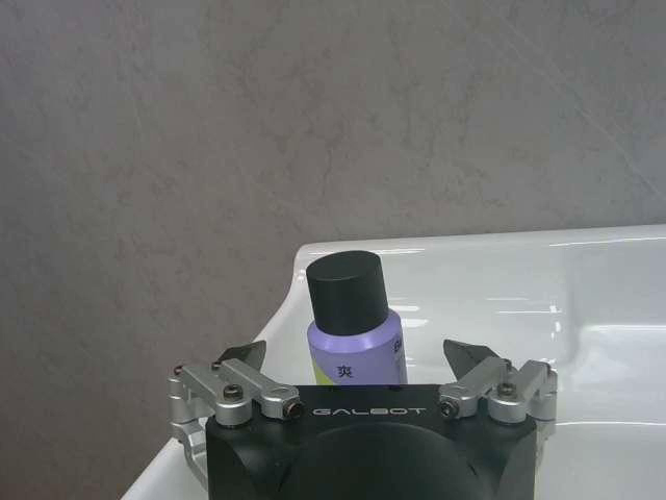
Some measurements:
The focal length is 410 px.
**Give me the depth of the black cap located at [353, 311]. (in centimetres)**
About 17.0 centimetres.

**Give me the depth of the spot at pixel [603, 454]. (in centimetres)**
About 21.5 centimetres.

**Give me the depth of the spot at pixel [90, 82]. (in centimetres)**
About 38.3 centimetres.

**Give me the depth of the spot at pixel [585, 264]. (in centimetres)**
About 29.0 centimetres.

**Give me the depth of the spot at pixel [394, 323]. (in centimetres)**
About 18.1 centimetres.

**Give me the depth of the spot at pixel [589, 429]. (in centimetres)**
About 22.4 centimetres.

